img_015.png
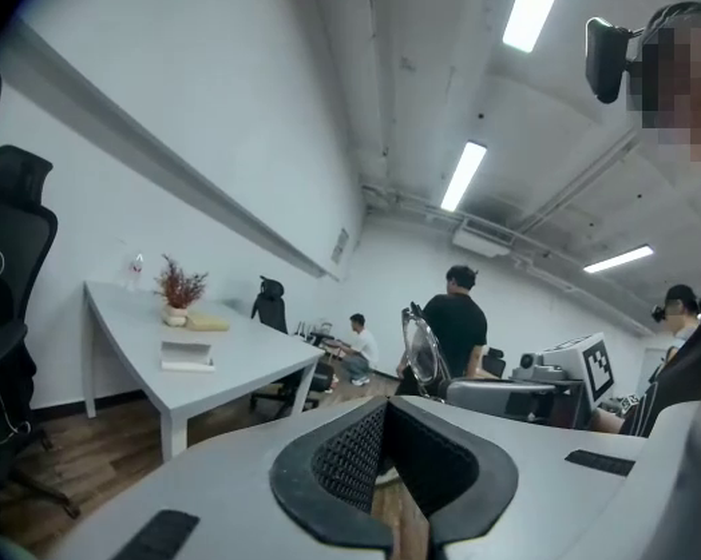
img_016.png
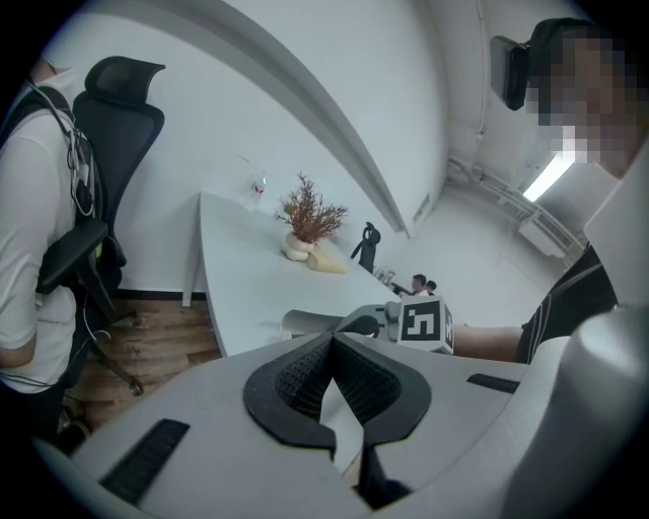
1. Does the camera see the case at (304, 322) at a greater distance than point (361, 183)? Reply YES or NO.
NO
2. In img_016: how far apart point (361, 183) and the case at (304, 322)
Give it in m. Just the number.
1.38
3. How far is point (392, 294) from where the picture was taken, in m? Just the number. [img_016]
0.94
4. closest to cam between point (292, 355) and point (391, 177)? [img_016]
point (292, 355)
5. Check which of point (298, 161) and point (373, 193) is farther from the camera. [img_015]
point (373, 193)
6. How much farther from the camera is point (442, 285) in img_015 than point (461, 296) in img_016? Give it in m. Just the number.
1.11
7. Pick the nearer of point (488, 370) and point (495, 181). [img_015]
point (495, 181)
